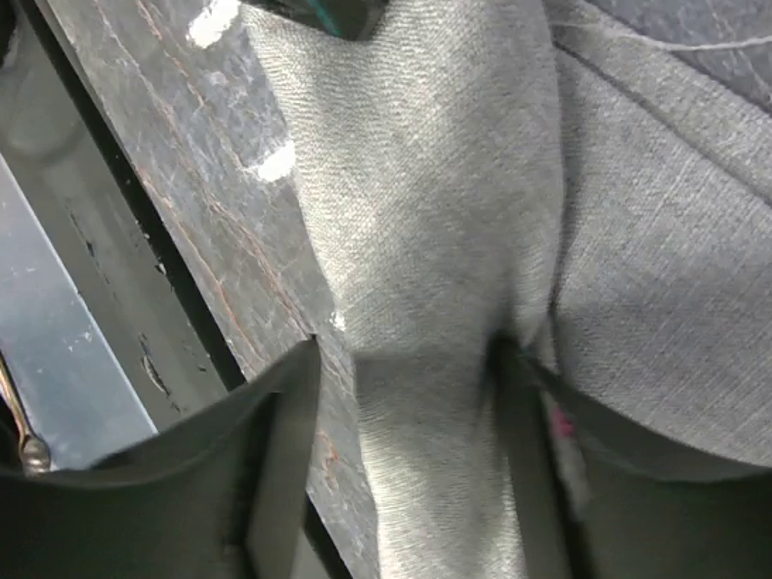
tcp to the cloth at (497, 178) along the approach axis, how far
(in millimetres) approx. 7 mm
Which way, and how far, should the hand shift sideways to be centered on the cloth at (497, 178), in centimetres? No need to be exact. right: 2 cm
